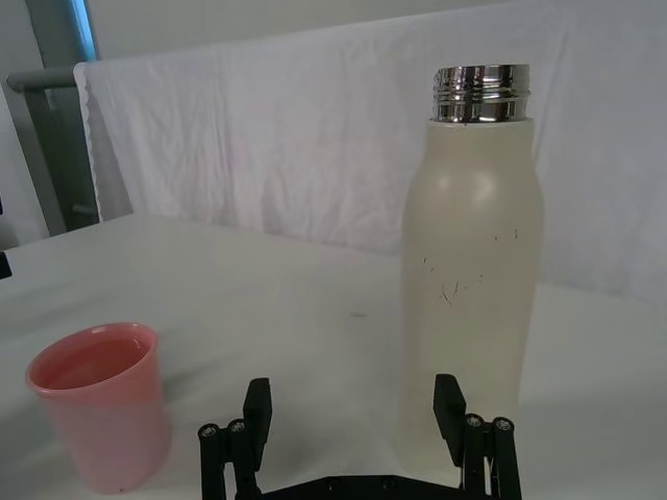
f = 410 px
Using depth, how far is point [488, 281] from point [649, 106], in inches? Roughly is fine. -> 15 inches.
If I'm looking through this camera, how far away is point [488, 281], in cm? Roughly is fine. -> 18 centimetres.
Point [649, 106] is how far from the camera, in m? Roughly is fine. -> 0.42 metres.
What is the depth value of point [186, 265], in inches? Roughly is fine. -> 24 inches.
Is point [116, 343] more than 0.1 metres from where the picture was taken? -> Yep.
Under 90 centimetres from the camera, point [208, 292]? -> Yep.
